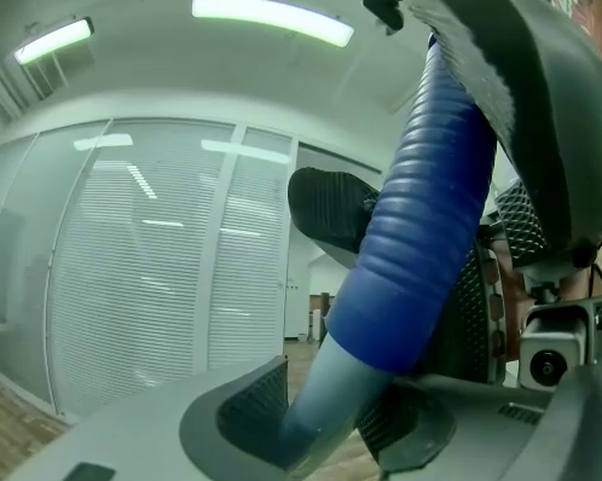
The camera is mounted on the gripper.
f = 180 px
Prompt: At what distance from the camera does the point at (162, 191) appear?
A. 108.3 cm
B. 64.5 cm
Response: A

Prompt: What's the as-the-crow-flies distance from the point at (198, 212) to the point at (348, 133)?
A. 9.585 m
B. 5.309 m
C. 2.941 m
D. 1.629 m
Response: D

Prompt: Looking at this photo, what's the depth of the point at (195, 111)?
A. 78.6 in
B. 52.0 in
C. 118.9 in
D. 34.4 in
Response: B

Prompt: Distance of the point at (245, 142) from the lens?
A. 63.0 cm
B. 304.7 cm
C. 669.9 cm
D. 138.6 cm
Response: D

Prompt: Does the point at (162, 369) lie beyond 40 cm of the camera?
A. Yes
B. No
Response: A

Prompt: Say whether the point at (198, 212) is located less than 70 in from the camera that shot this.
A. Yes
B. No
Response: A

